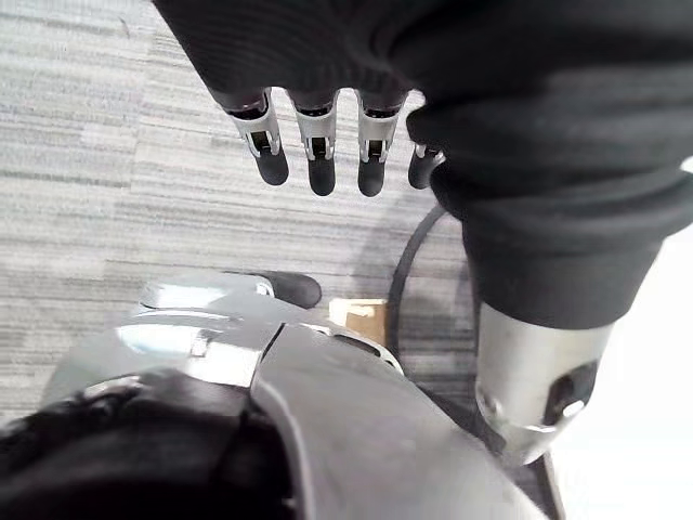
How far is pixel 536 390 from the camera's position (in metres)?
0.081

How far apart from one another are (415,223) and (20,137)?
65.6cm

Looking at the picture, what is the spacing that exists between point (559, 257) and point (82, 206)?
0.649 meters

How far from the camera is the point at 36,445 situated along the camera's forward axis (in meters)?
0.096

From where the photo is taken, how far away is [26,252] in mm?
487

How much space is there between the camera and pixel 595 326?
2.63 inches

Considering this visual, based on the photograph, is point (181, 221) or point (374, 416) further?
point (181, 221)

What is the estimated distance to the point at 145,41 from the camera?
55.0 cm

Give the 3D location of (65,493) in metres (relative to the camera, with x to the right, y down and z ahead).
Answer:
(-0.082, 0.063, 0.091)

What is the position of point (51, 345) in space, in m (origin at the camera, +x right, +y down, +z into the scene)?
(-0.449, 0.111, 0.482)

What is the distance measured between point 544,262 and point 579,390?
0.038 meters

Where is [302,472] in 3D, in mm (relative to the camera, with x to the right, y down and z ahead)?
(-14, 53, 87)

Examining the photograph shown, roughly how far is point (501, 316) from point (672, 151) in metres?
0.041

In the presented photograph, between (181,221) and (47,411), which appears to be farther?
(181,221)

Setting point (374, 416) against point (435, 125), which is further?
point (374, 416)

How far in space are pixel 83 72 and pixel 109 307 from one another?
38.3 centimetres

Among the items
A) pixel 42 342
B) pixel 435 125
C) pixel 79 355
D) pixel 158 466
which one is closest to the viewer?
pixel 435 125

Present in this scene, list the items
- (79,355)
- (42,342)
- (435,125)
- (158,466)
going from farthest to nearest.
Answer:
1. (42,342)
2. (79,355)
3. (158,466)
4. (435,125)

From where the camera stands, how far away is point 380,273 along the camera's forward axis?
598 millimetres

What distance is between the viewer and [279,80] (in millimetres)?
90

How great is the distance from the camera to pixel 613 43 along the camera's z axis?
1.58 inches

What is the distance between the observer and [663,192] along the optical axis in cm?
5.3

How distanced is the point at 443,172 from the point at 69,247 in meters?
0.624
